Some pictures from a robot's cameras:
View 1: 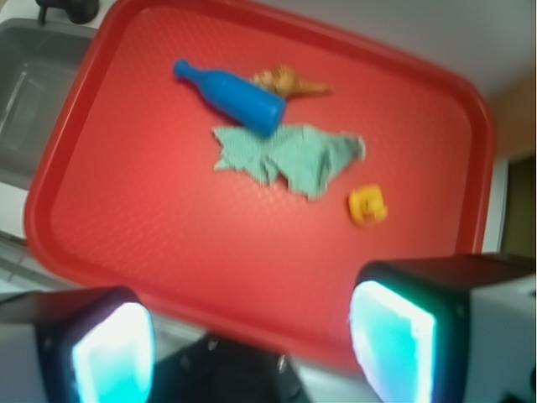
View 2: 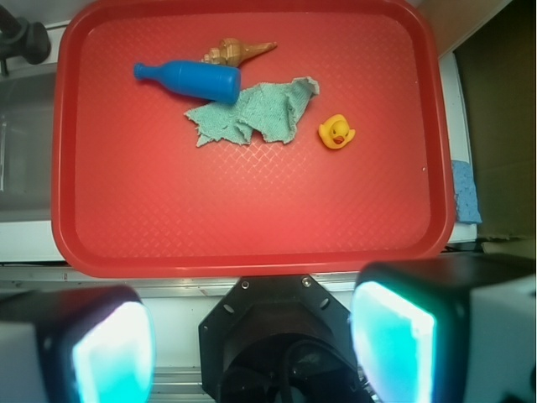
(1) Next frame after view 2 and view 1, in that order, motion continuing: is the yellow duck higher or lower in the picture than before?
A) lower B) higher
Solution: A) lower
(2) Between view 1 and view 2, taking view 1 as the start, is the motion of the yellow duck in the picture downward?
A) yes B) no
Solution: B) no
